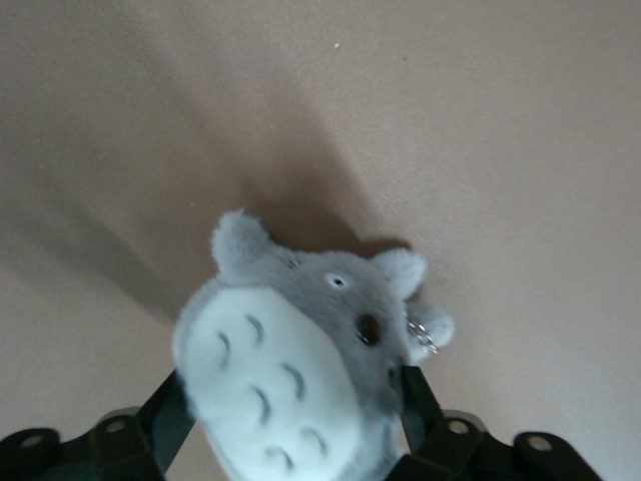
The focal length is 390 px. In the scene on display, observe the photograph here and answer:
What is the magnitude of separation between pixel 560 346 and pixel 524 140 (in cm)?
12.3

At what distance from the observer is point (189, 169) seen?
0.466 feet

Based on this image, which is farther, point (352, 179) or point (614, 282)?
point (614, 282)

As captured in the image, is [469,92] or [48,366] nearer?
[469,92]

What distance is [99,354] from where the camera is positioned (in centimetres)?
17.5

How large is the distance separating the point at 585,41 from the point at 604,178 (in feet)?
0.19

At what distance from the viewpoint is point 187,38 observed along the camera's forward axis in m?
0.12

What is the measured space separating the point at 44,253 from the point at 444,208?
16.1 centimetres

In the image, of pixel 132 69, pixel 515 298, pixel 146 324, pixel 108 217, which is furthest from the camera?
pixel 515 298

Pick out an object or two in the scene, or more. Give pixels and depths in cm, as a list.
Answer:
- grey plush toy (290,371): 12.1 cm

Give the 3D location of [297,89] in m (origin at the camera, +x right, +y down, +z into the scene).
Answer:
(-0.009, -0.054, 0.134)

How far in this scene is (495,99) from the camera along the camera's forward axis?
0.14 metres

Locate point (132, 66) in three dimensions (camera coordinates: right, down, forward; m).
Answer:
(-0.062, -0.058, 0.125)

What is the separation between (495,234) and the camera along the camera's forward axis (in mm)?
172

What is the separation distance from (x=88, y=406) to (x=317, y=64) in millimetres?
189

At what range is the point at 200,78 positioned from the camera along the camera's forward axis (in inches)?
5.07

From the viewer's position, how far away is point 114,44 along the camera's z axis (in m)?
0.12

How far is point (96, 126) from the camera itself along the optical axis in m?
0.13
